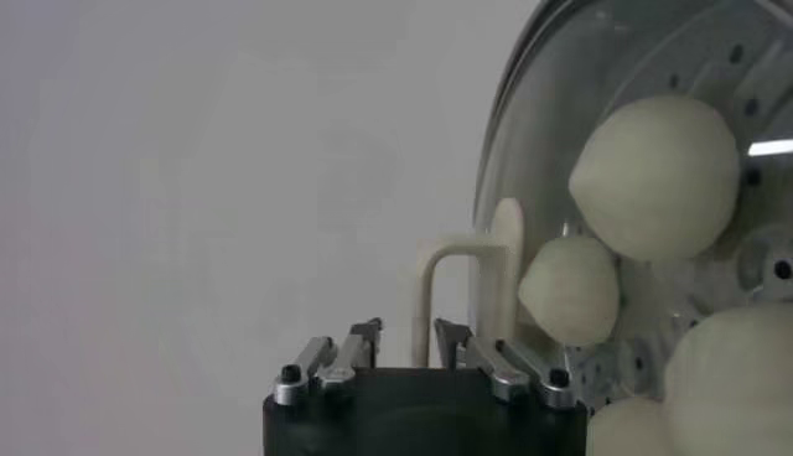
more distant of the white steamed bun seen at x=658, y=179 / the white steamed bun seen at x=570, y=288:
The white steamed bun seen at x=570, y=288.
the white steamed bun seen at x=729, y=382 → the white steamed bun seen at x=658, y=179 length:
0.08 m.
